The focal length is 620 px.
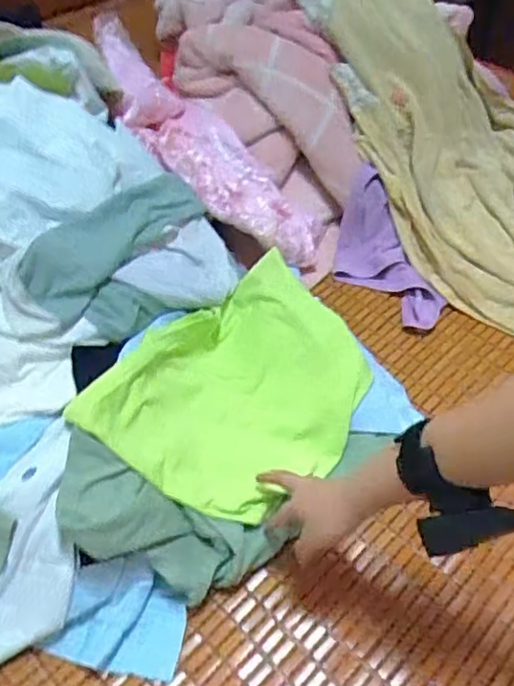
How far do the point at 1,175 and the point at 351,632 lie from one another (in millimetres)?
653

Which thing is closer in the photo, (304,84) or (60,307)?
(60,307)

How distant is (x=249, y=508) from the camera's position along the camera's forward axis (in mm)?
660

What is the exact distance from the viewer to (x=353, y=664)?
0.62 meters

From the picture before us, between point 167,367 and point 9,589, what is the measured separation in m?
0.29

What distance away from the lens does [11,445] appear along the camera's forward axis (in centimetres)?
64.2

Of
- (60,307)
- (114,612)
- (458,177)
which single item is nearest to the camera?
(114,612)

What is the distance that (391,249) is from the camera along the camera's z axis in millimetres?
961

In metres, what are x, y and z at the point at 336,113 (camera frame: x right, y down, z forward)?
(0.125, -0.361, 0.970)

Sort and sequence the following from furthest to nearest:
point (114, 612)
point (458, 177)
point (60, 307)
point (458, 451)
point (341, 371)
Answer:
point (458, 177)
point (341, 371)
point (60, 307)
point (114, 612)
point (458, 451)

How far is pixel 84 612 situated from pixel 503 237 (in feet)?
2.63

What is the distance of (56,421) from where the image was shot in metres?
0.65

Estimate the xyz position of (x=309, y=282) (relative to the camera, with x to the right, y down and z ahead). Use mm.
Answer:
(84, -97, 983)

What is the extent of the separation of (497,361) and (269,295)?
329 millimetres

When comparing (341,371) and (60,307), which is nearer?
(60,307)

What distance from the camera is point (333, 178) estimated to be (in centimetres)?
98.3

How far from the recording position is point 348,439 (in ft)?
2.42

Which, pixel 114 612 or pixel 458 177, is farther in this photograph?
pixel 458 177

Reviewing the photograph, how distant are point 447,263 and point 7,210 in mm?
626

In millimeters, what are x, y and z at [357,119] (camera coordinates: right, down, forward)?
(160, -356, 981)

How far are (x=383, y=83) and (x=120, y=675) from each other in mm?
906

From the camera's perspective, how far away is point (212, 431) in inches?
27.77

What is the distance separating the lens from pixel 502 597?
25.54 inches
